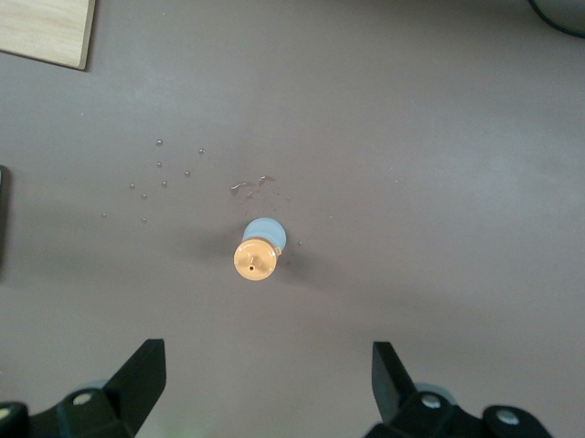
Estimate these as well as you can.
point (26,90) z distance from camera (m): 0.567
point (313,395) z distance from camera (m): 0.639
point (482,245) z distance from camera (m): 0.605
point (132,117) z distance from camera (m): 0.574
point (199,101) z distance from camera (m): 0.571
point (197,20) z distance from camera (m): 0.555
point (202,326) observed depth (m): 0.620
